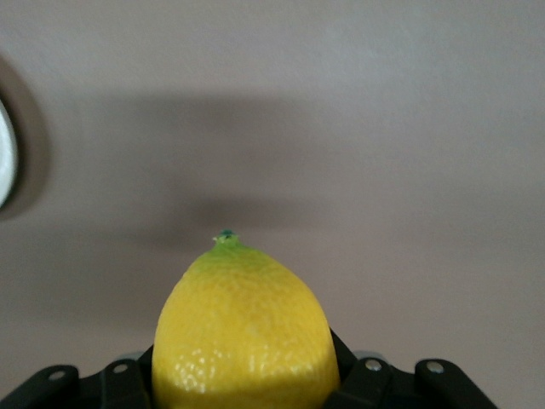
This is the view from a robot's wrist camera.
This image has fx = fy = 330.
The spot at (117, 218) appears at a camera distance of 35.2 centimetres.
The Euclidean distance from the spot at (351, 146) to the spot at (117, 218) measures 25.5 centimetres.
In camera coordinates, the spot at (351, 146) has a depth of 31.3 centimetres.
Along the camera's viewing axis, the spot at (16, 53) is 30.2 centimetres out.
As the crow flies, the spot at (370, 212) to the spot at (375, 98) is 11.1 centimetres.
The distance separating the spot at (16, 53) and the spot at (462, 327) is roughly 53.9 centimetres.
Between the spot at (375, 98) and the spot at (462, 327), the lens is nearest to the spot at (375, 98).
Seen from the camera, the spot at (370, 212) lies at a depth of 33.4 centimetres.
